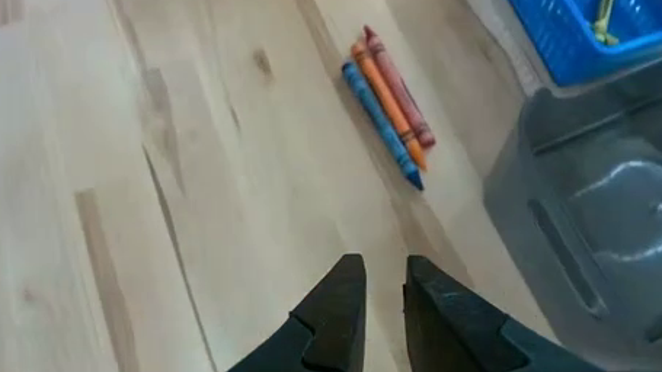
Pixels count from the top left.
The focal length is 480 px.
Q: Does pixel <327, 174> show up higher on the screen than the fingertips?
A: yes
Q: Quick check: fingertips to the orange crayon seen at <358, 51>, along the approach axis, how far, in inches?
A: 8
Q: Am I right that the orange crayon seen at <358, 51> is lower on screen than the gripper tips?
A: no
